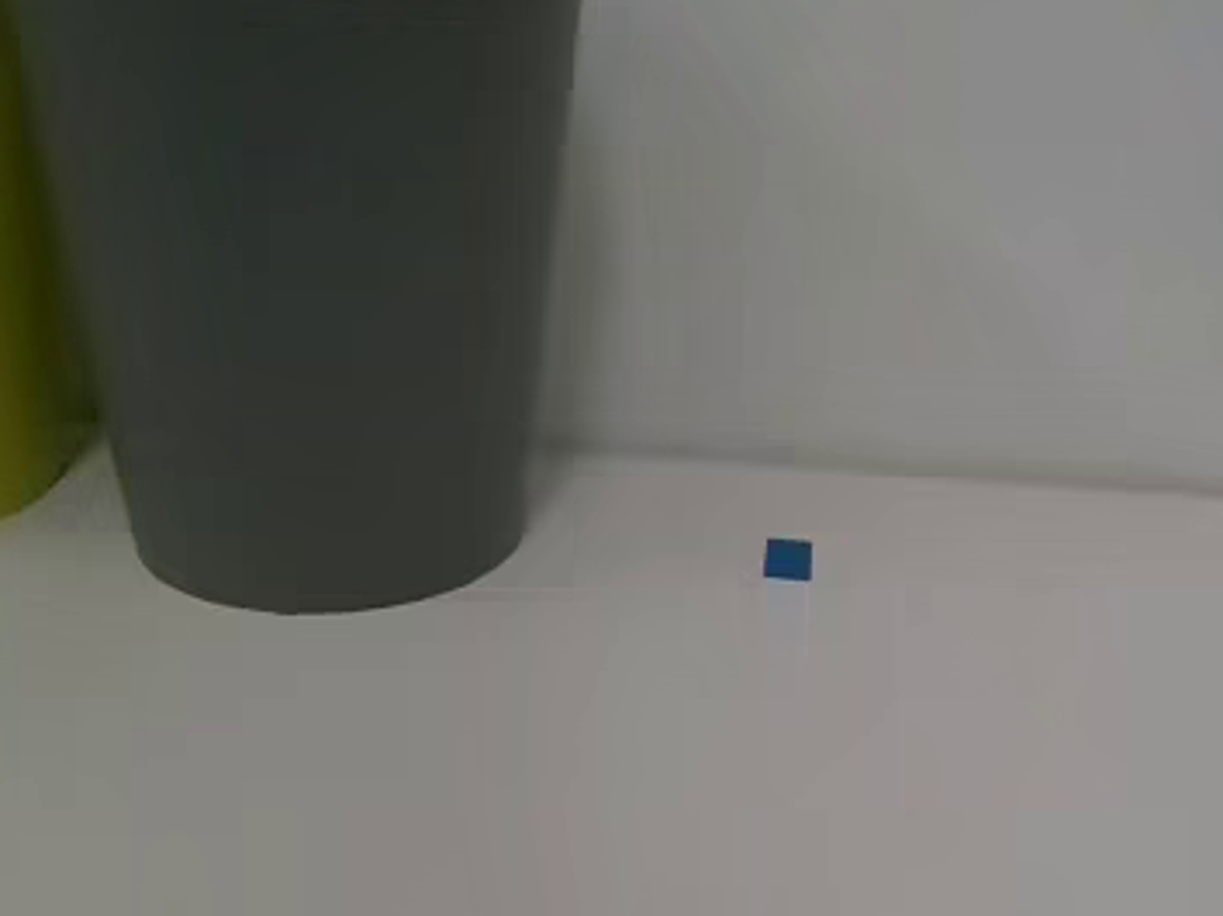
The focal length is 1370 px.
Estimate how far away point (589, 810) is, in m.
0.392
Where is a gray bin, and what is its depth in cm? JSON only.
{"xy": [309, 247], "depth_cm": 42.5}
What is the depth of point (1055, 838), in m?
0.389
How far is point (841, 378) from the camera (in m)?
0.629
